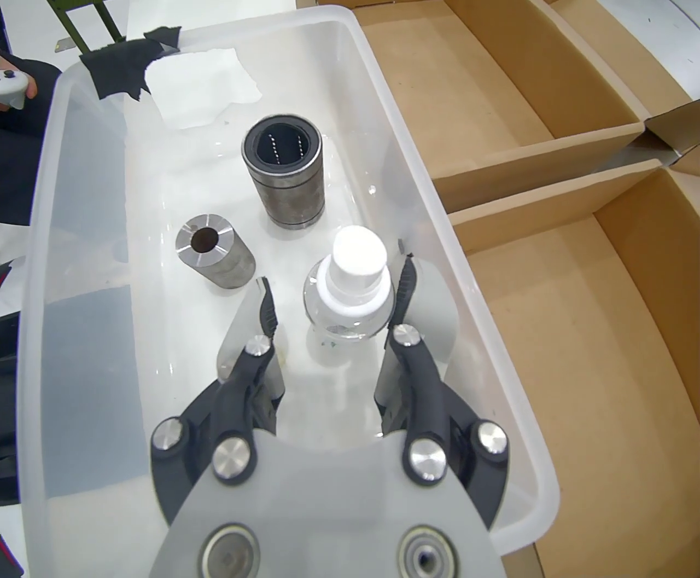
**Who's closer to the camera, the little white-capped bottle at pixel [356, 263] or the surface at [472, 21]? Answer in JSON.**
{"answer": "little white-capped bottle at pixel [356, 263]"}

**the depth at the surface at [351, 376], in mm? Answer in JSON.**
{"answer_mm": 190}

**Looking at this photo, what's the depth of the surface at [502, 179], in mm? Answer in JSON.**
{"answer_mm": 187}

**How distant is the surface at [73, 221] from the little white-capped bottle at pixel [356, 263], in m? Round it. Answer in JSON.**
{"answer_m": 0.17}

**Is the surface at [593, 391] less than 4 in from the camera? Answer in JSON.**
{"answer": false}

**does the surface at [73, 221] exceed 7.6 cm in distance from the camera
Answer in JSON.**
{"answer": true}

